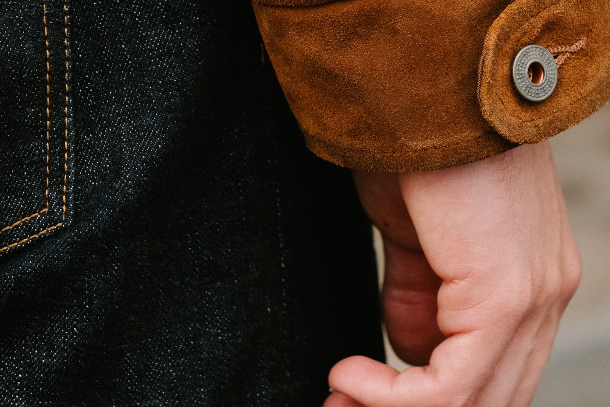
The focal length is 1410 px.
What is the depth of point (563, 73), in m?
0.45
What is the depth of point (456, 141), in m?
0.43
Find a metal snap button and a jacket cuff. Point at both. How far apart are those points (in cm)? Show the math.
Metal snap button: at (534, 73), depth ≈ 44.5 cm
Jacket cuff: at (449, 58), depth ≈ 43.1 cm
Offset across the image ≈ 2.8 cm
Depth offset = 44.5 - 43.1 = 1.4 cm
Total distance = sqrt(offset across the image^2 + depth offset^2) = sqrt(2.8^2 + 1.4^2) = 3.1 cm
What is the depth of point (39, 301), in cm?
42.9
